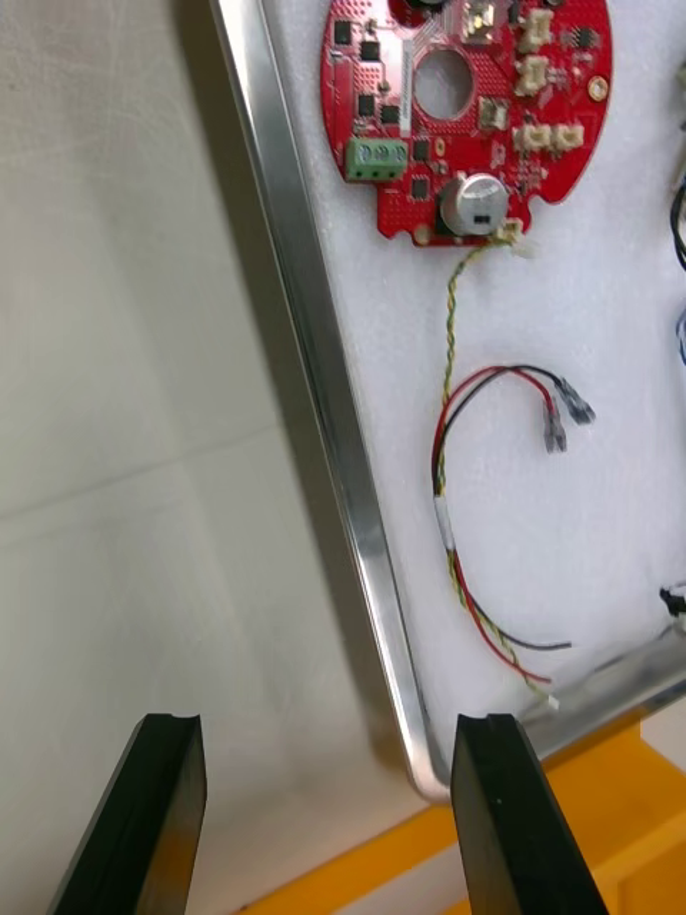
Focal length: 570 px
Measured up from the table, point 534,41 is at 0.016 m.
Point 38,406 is 0.000 m above the table.
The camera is 0.185 m above the table.
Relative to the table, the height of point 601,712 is 0.021 m.
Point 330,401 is 0.020 m above the table.
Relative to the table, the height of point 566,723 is 0.016 m.
